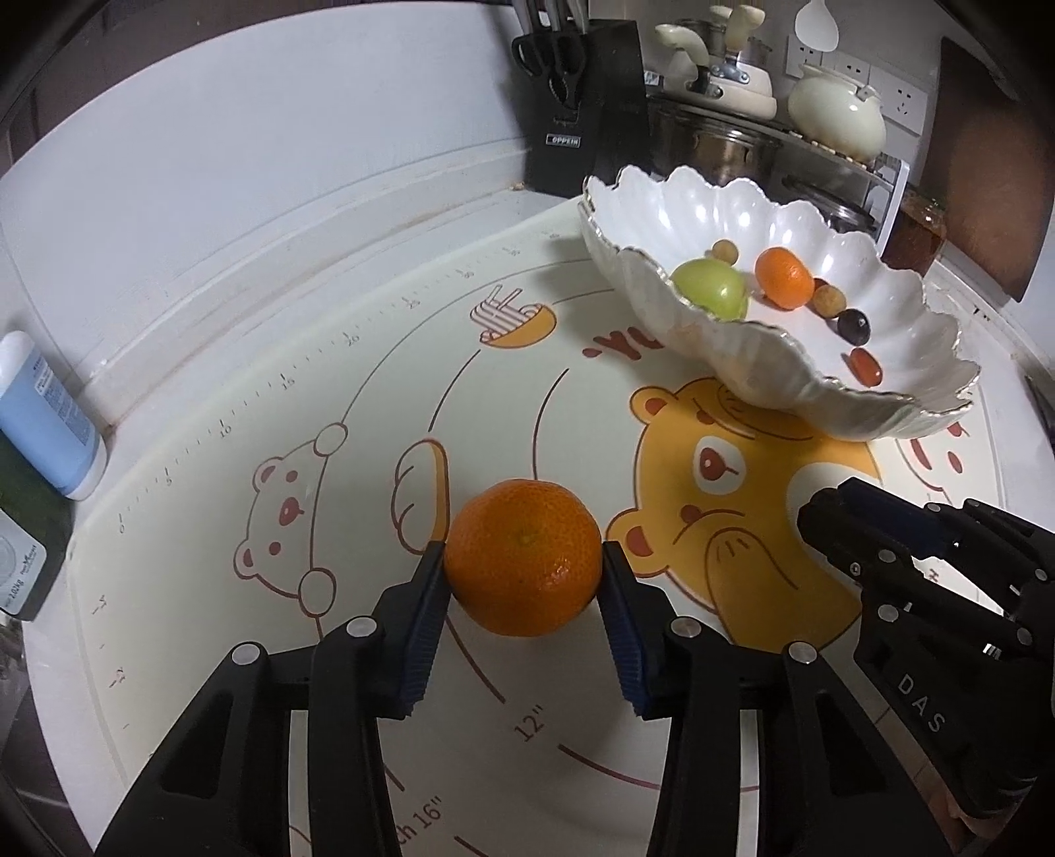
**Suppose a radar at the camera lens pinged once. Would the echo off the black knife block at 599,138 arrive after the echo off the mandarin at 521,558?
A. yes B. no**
A

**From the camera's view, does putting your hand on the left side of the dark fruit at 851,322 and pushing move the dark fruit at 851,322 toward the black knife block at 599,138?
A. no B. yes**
A

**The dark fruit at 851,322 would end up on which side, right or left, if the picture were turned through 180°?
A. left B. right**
A

